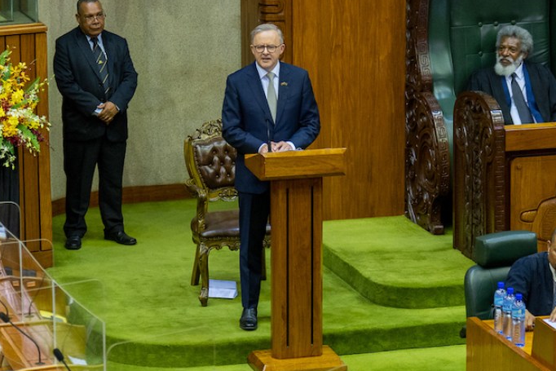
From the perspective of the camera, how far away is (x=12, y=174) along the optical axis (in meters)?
17.0

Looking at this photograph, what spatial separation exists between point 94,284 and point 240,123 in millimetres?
1563

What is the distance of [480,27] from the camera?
18.6m

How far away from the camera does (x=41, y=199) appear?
1755 cm

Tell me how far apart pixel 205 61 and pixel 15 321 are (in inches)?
326

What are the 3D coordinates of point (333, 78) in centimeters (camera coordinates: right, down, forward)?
(34, -66, 1849)

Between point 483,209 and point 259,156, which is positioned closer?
point 259,156

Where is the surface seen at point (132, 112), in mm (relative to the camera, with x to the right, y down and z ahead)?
(-985, -496, 20388)

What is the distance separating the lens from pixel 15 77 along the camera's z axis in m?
16.9

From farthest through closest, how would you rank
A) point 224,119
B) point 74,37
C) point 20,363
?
1. point 74,37
2. point 224,119
3. point 20,363

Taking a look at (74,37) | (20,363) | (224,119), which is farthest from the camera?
(74,37)

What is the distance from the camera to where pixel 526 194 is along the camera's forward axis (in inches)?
628

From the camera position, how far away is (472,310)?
13.1 m

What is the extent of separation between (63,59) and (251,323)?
124 inches

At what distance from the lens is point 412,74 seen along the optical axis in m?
18.5

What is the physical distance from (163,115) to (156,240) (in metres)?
2.09

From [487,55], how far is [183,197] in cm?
310

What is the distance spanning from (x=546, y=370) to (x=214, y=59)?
9.18 meters

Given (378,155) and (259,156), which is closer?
(259,156)

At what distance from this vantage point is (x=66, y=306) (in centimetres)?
1206

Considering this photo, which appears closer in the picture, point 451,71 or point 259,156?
point 259,156

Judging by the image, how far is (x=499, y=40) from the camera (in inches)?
693

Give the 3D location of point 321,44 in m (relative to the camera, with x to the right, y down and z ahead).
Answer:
(0.27, -0.86, 18.40)
